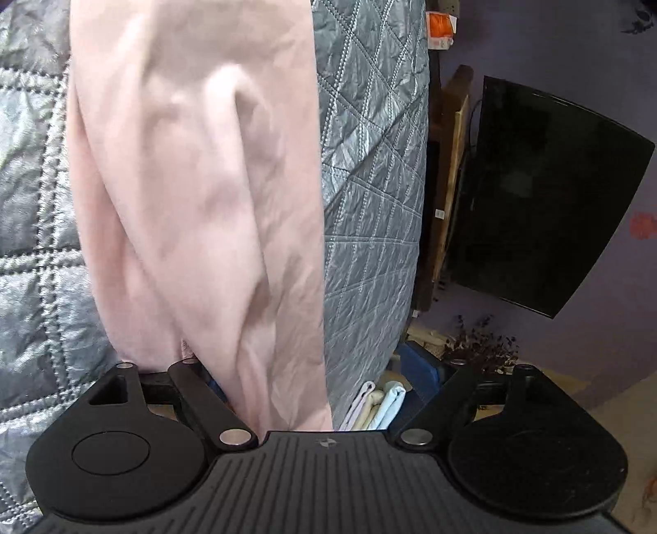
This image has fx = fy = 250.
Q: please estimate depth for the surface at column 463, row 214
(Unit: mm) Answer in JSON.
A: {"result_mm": 1079}
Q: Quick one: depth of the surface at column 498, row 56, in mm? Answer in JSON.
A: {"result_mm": 695}
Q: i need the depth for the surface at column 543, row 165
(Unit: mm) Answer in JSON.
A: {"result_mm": 764}
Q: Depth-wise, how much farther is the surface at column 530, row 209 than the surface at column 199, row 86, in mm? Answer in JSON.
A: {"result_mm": 831}
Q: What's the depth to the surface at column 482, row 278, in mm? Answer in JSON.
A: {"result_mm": 1273}
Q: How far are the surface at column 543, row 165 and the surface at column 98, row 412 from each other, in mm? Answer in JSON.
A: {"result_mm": 1163}
